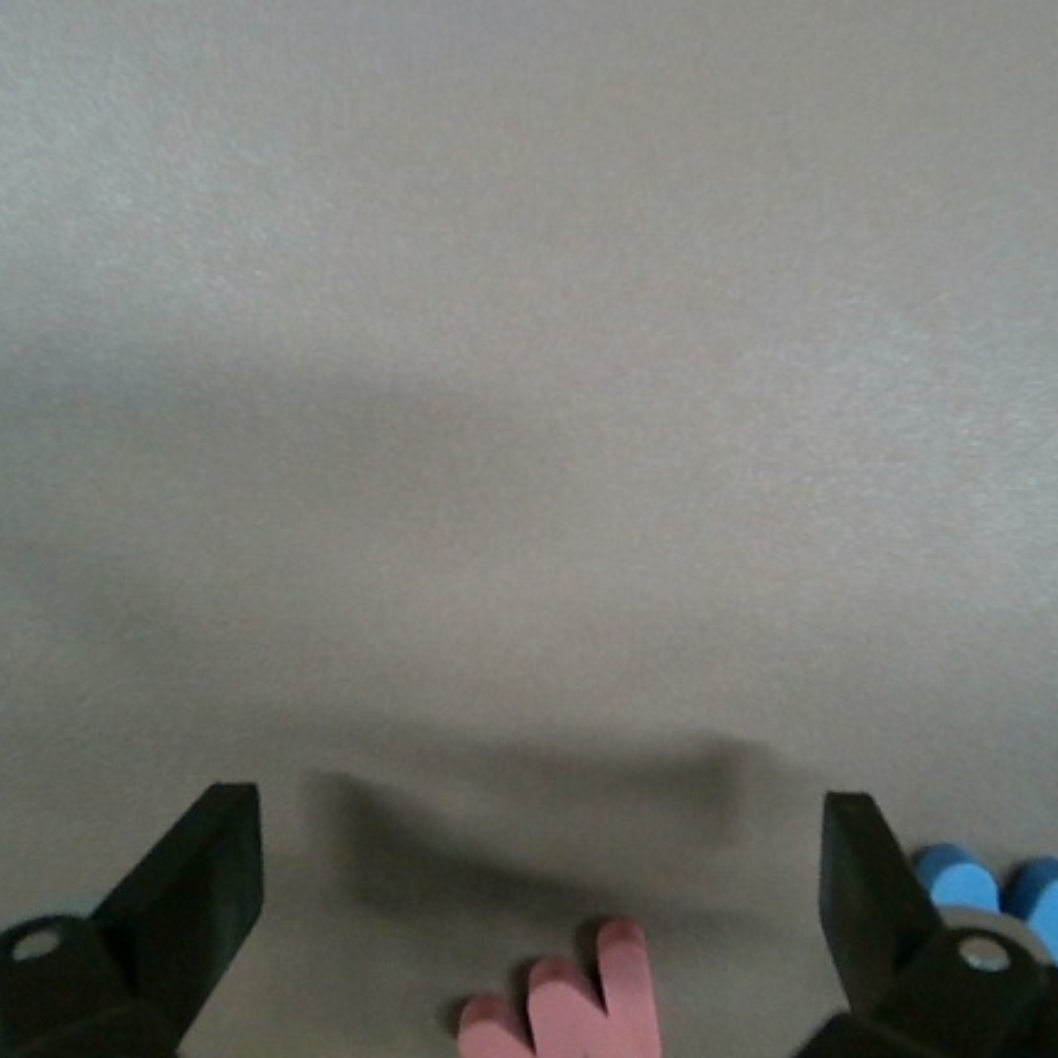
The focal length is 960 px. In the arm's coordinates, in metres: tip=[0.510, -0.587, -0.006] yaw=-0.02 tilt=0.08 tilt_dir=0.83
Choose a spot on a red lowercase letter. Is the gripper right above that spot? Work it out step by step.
Red lowercase letter: at (572, 1000)
Going straight down, the gripper lands at: (543, 832)
Offset right in the picture ≈ 0.004 m
Offset up in the picture ≈ -0.027 m
Picture right, in the arm's axes = (cos(yaw), sin(yaw)) = (cos(-0.02), sin(-0.02)) = (1.000, -0.020)
Picture up, in the arm's axes = (-sin(yaw), cos(yaw)) = (0.020, 1.000)
Move = offset right × picture right + offset up × picture up = 0.004 × (1.000, -0.020) + (-0.027) × (0.020, 1.000) = (0.003, -0.027) m
Target = tip + move = (0.510, -0.587) + (0.003, -0.027) = (0.513, -0.614) m
Length of the move = √(0.003² + (-0.027)²) = 0.027 m
Lined up (within 0.02 m)? 0.027 ≥ 0.02, so no
